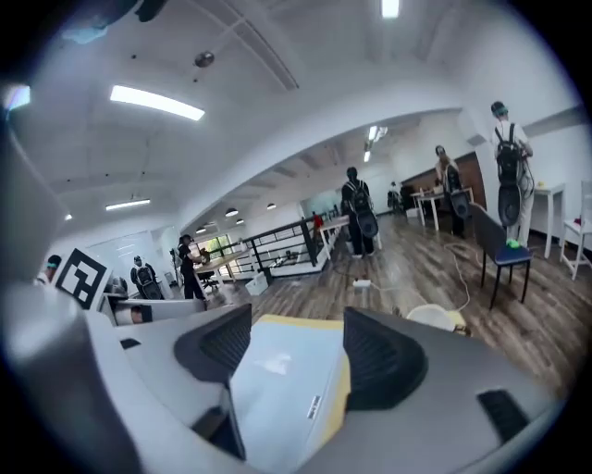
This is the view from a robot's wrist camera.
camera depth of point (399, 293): 1.28 m.
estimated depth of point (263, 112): 2.26 m.
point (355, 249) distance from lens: 2.65 m.
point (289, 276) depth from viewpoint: 2.86 m.
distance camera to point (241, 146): 2.64 m.
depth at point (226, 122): 2.47 m.
